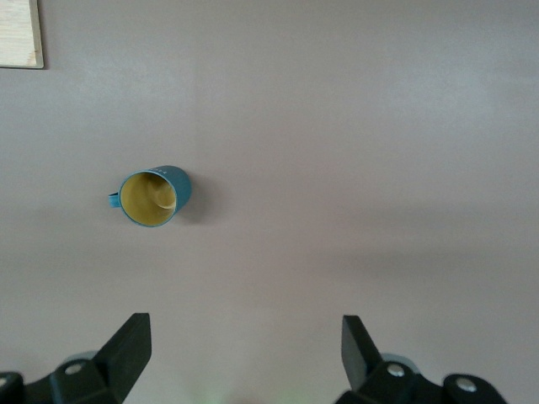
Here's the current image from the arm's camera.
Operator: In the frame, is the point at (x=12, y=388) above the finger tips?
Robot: no
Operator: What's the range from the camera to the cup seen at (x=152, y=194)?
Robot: around 547 mm
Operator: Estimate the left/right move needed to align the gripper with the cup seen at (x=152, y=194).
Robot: left 185 mm
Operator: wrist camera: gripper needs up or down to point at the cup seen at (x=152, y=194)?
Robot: up
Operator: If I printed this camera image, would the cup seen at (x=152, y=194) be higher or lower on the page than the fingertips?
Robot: higher
